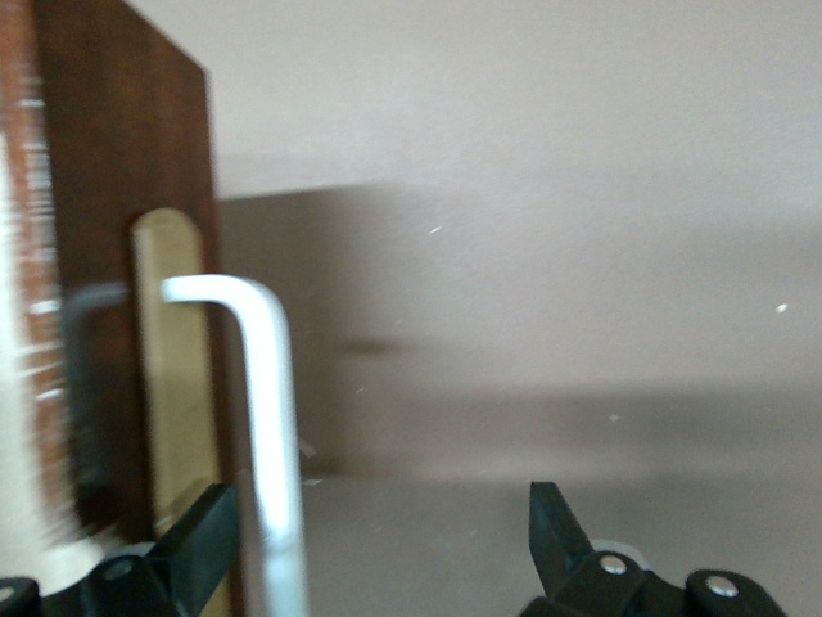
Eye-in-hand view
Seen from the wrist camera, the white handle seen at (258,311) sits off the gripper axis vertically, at 0.064 metres up.
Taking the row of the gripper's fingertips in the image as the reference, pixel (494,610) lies below it.
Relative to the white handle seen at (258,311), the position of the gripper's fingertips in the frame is lower.
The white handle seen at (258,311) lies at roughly 0.145 metres from the camera.
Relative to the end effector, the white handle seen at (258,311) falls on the left.
